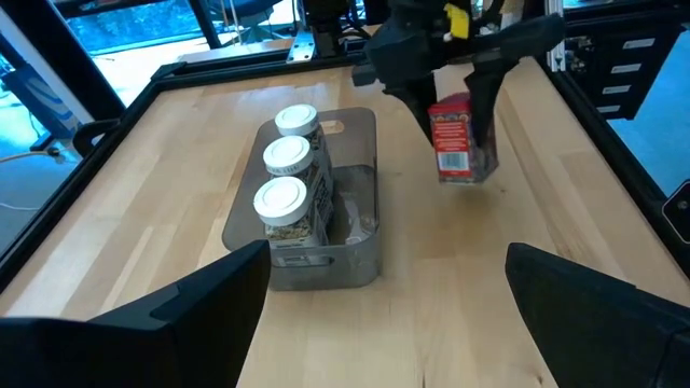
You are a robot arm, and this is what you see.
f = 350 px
Input: Please say if the red spice tin seen at [456, 137] is on the left or right of the tool.
Output: right
Input: What's the depth of the red spice tin seen at [456, 137] in this frame? (Unit: cm) Roughly is fine.
Output: 32
